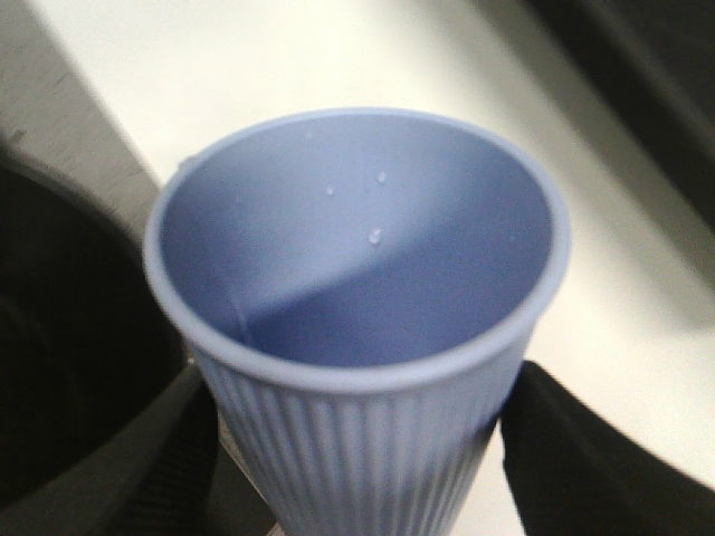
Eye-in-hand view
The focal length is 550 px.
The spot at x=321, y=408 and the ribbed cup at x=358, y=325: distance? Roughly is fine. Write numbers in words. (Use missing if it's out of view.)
four inches

